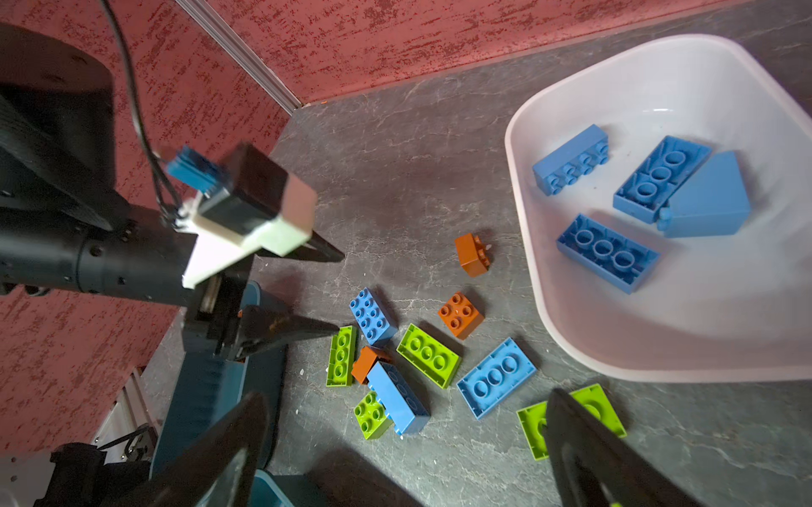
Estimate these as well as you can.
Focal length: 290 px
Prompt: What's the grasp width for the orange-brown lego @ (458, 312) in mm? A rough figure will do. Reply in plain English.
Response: The real width of the orange-brown lego @ (458, 312) is roughly 34 millimeters.

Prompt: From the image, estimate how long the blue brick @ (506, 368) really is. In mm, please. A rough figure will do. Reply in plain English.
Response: The maximum extent of the blue brick @ (506, 368) is roughly 65 millimeters.

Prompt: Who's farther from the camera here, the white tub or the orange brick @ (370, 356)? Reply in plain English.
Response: As for the white tub and the orange brick @ (370, 356), the farther away is the orange brick.

